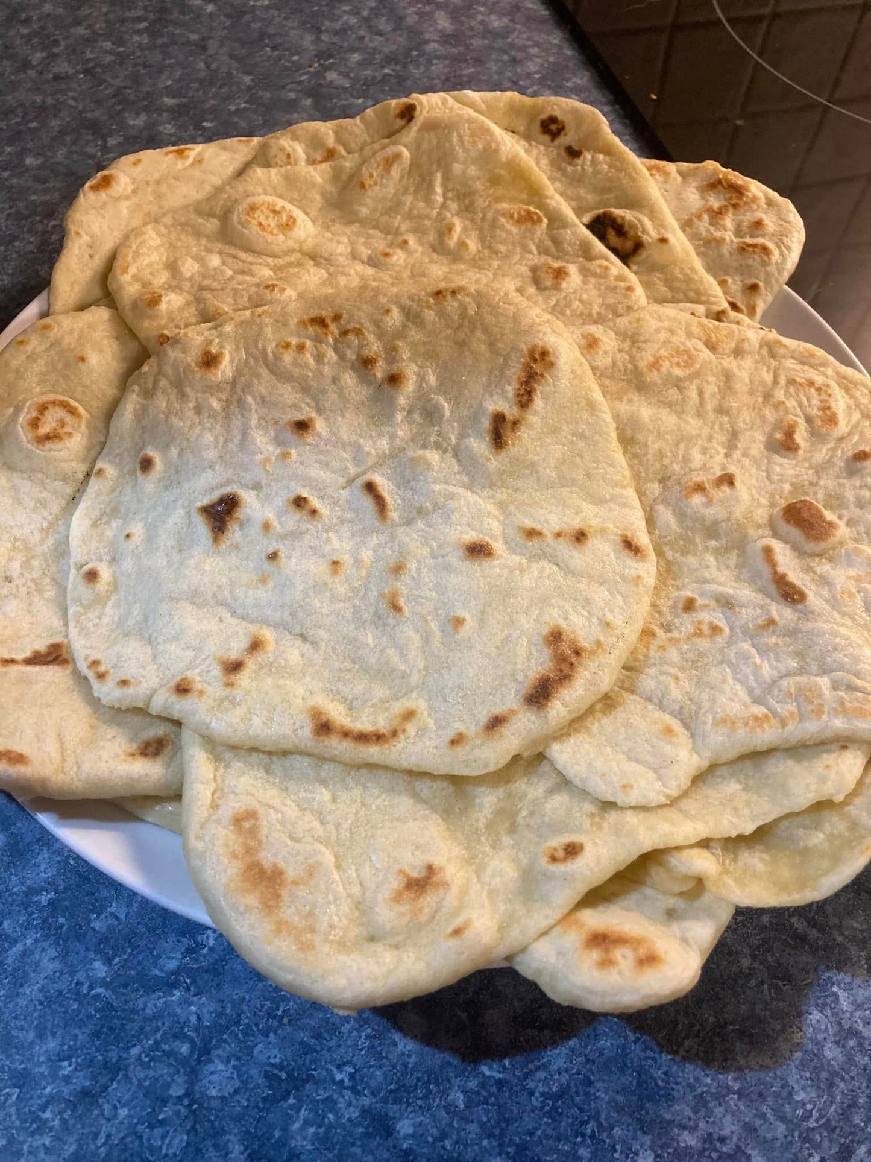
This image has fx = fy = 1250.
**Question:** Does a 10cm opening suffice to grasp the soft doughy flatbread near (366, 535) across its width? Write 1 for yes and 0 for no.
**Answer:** 0

